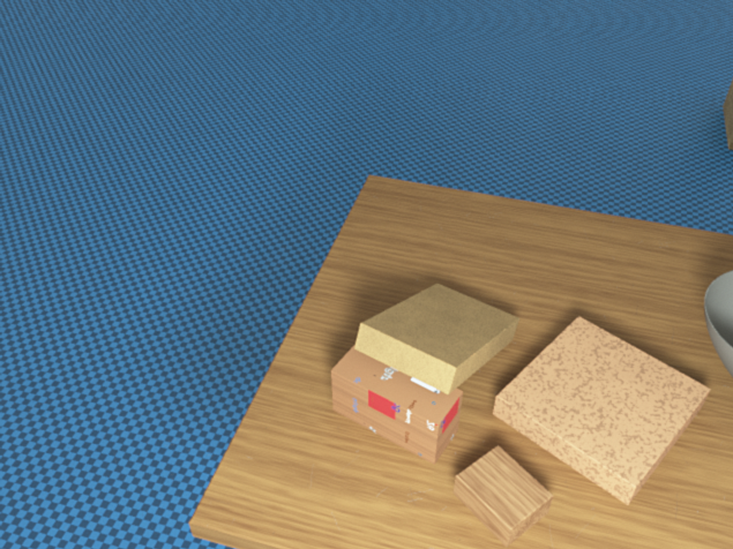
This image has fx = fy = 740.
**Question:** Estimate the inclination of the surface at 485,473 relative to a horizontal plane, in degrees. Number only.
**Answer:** 0

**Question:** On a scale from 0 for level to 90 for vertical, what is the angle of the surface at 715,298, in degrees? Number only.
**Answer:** 66

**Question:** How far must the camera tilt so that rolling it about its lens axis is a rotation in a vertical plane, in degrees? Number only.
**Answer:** 42

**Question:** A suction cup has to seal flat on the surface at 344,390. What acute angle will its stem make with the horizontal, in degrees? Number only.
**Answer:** 0

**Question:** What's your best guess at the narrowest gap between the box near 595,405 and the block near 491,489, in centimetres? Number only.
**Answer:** 5.1

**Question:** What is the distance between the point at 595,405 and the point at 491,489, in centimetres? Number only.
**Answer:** 16.1

